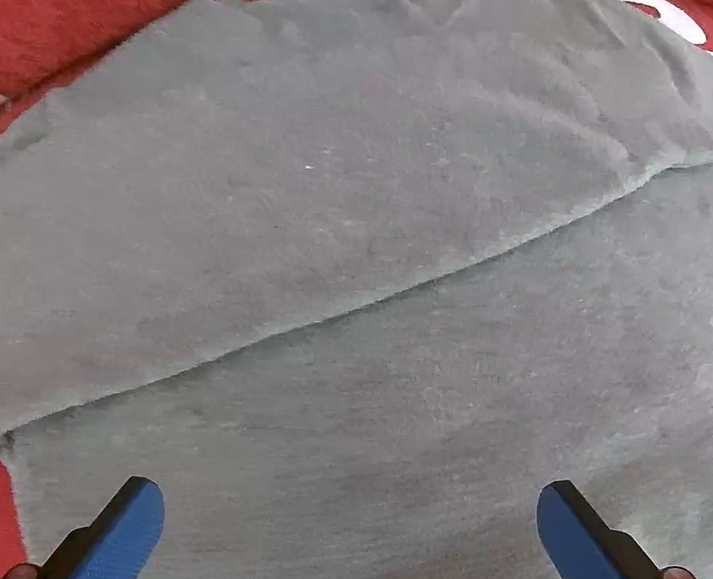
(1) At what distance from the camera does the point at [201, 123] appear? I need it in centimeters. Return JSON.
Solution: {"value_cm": 19.3}
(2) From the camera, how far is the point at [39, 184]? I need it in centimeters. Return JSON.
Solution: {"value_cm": 19.7}
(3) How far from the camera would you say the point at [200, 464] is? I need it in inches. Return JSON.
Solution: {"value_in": 6.2}
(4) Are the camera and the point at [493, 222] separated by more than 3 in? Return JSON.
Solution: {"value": true}
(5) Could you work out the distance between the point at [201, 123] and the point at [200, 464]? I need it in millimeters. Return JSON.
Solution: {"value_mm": 152}
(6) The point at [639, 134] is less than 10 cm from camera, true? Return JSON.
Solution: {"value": false}
